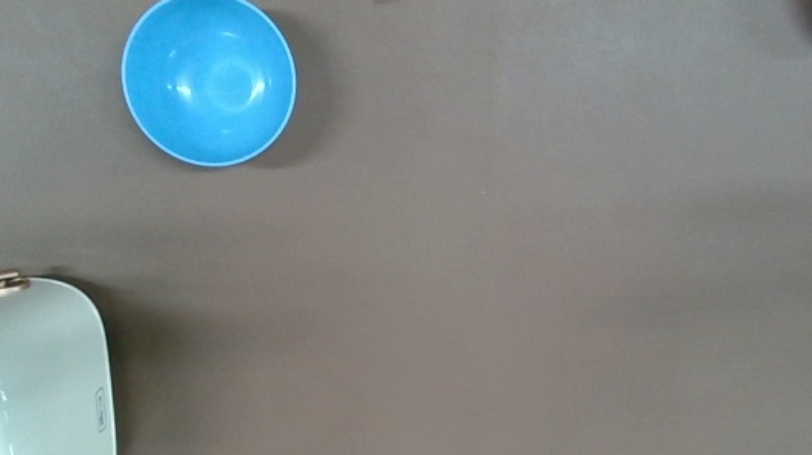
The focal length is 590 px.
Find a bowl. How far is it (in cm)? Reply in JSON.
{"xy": [209, 67], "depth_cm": 49.8}
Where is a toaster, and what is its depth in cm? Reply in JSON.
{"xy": [12, 432], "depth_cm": 41.2}
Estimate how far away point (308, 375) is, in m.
0.577
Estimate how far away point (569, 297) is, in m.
0.578
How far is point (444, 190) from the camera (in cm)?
54.8
